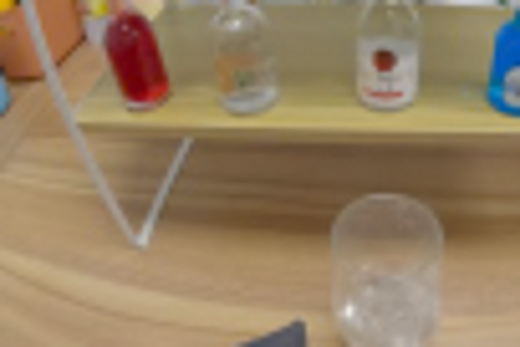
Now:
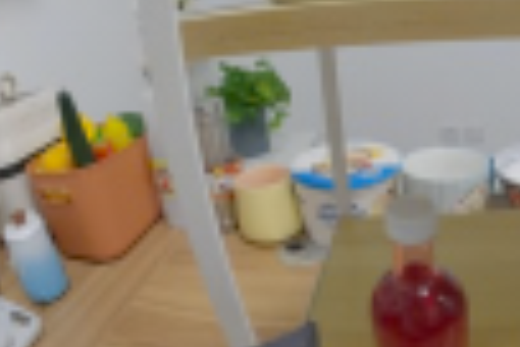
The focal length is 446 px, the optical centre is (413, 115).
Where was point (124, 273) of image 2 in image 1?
[51, 84]
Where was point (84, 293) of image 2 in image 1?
[20, 105]
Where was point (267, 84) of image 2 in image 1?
out of view
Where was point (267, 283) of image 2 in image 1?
hidden
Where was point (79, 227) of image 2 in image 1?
[19, 52]
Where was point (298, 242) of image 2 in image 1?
hidden
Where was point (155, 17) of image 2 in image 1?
out of view
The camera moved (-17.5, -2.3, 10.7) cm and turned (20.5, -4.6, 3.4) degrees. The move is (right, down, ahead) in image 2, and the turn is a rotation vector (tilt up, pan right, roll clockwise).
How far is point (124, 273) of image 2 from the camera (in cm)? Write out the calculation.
In image 1: (51, 84)
Lens distortion: too large to triangulate
Depth by eye ~ 49.3 cm
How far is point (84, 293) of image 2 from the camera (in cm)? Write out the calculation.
In image 1: (20, 105)
Lens distortion: too large to triangulate
Depth by eye ~ 43.4 cm
